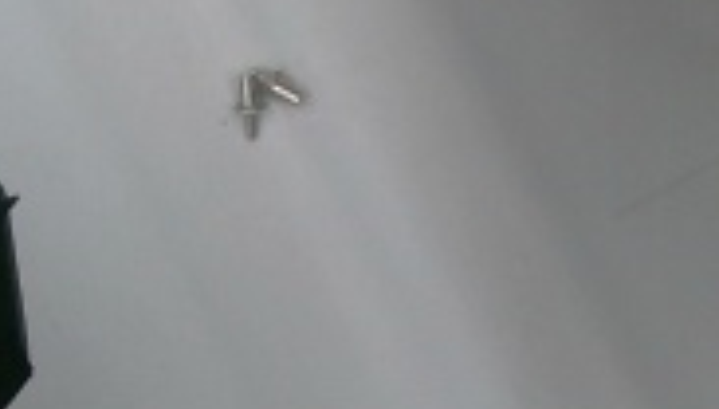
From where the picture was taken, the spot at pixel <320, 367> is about 253 mm away.
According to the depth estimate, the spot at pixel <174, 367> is 253 mm from the camera.
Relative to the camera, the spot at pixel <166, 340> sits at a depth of 253 mm.
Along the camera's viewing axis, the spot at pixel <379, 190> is 251 mm out.
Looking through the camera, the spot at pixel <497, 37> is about 249 mm away.
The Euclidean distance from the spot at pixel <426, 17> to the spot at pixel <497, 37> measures 22 mm.
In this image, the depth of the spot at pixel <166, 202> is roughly 252 mm.
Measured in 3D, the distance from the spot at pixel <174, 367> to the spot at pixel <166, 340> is 8 mm.
